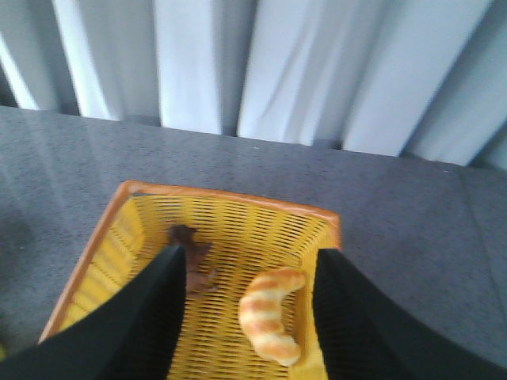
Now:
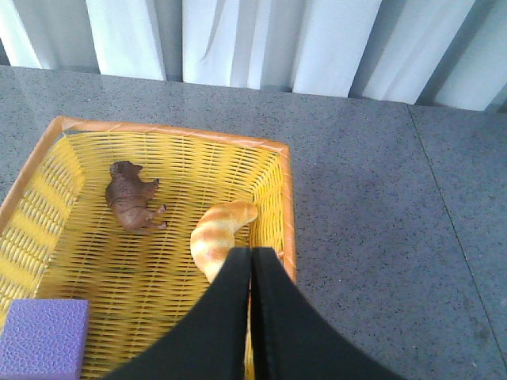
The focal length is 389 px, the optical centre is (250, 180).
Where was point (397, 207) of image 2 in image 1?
[444, 280]
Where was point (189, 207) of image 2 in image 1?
[238, 269]
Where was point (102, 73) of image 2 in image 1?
[164, 126]
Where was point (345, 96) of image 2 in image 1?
[396, 156]
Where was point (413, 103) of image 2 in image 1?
[464, 164]
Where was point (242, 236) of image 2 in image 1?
[287, 303]
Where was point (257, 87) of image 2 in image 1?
[309, 143]
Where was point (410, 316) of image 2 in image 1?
out of view
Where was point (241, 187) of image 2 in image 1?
[288, 250]
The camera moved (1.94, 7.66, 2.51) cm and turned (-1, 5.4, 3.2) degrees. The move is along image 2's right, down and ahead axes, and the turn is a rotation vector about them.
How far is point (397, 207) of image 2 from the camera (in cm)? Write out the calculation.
Match in image 1: (444, 280)
Lens distortion: small
With the camera's turn undone = (444, 280) rotated by (1, -5.4, -3.2) degrees = (404, 259)
Disparity in y = 259 − 207 = 52 px
Pixels from centre = 259 − 180 = 79 px
Depth = (focal length × move down − pixels from centre × move ahead) ÷ disparity = (389 × 7.66 − 79 × 2.51) ÷ 52 = (2979.74 − 198.29) ÷ 52 = 2781.45 ÷ 52 = 53.5 cm
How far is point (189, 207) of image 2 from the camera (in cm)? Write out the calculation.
Match in image 1: (238, 269)
Lens distortion: small
With the camera's turn undone = (238, 269) rotated by (1, -5.4, -3.2) degrees = (206, 264)
Disparity in y = 264 − 207 = 57 px
Pixels from centre = 264 − 180 = 84 px
Depth = (focal length × move down − pixels from centre × move ahead) ÷ disparity = (389 × 7.66 − 84 × 2.51) ÷ 57 = (2979.74 − 210.84) ÷ 57 = 2768.9 ÷ 57 = 48.6 cm
